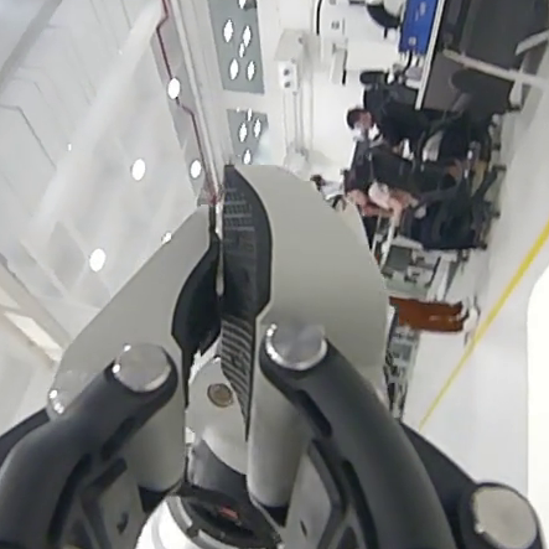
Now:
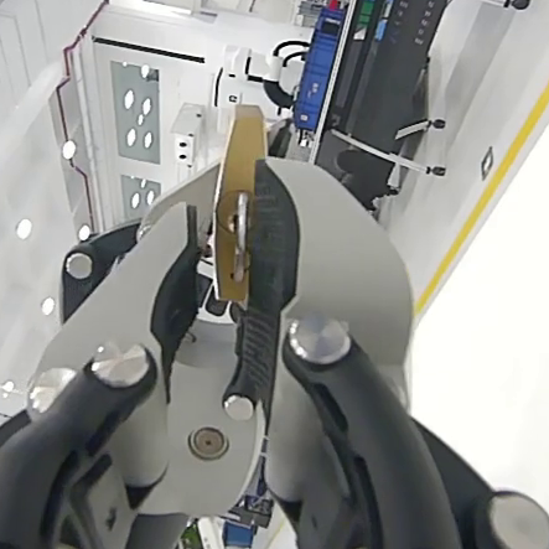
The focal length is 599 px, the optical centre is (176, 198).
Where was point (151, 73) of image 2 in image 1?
[249, 1]
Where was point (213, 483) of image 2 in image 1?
hidden
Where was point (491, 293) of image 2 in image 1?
out of view
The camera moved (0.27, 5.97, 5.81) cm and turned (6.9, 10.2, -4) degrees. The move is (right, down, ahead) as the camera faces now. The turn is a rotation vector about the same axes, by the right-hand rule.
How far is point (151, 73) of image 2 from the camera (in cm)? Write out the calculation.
Same point in image 1: (249, 1)
Lens distortion: small
Without the rotation = (249, 1) rotated by (-6.9, -10.2, 4) degrees = (152, 81)
Disparity in y = 81 - 73 = 8 px, too small to triangulate
Depth by eye ≈ 563.2 cm
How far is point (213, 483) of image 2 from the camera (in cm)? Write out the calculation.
Same point in image 1: hidden, so can't triangulate
Depth by eye ≈ 18.5 cm
